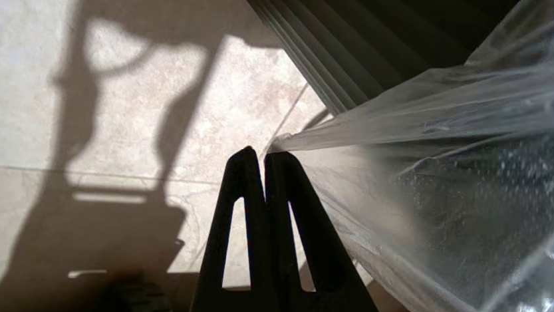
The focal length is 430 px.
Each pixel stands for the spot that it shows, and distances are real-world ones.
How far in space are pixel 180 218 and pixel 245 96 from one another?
0.175m

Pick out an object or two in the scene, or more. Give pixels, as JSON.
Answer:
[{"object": "new bag", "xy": [494, 203]}]

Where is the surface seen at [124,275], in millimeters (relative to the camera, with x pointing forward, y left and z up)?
(524, 198, -153)

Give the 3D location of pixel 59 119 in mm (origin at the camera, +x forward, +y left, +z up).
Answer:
(342, 183, 31)

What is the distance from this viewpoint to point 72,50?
312mm

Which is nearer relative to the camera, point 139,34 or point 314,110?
point 139,34

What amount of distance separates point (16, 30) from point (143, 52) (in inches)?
3.68

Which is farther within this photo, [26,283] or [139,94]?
[26,283]

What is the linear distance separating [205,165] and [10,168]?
0.624 ft

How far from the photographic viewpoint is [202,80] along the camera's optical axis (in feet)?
1.270

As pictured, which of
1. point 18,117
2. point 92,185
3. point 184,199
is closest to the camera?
point 18,117

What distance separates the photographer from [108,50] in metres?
0.327

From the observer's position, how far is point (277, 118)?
0.465 metres

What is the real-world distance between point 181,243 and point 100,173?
17.4 centimetres

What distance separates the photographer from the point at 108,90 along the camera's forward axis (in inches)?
13.68

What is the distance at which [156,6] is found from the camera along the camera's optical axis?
323 mm

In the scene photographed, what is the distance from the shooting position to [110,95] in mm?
352

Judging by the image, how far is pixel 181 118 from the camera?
0.404 m
